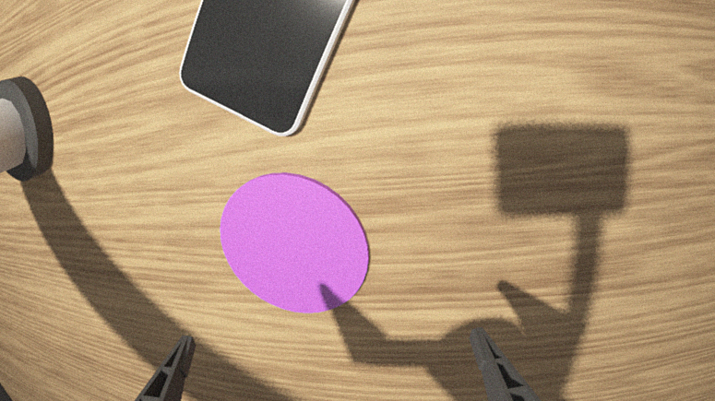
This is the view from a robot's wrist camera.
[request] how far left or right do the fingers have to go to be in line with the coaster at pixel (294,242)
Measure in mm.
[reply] Left by 20 millimeters.
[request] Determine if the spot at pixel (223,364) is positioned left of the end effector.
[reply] Yep.
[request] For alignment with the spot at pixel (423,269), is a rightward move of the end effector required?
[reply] Yep.
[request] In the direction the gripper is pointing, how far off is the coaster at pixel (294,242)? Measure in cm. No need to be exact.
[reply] 9 centimeters.
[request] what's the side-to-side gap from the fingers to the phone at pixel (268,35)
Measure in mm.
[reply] Left by 30 millimeters.
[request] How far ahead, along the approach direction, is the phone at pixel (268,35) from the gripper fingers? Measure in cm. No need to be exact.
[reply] 11 centimeters.
